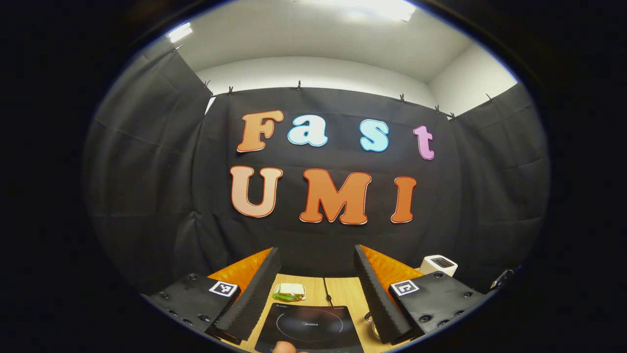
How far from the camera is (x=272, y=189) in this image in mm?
785

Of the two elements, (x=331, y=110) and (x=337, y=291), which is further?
(x=331, y=110)

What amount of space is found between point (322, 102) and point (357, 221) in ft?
2.72

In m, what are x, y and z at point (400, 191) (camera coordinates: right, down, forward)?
(0.487, 0.085, 0.756)

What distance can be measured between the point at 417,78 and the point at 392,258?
9.611 ft

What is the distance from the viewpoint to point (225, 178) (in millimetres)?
832

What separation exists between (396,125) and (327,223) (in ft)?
2.52

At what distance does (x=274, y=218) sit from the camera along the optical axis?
0.78 meters

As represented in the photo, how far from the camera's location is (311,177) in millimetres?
784

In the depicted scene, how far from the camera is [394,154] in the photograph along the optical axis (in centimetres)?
78.3

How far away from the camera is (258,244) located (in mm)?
782

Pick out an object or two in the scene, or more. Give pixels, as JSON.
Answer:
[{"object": "induction cooktop", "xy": [309, 327]}]

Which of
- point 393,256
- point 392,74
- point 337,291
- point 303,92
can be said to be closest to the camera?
point 337,291

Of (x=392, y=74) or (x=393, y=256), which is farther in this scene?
(x=392, y=74)

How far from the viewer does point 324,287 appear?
23.05 inches

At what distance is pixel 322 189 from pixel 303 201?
0.12 metres

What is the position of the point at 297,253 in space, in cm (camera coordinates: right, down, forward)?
(-8.2, 46.9, 76.5)

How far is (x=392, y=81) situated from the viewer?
1532 mm
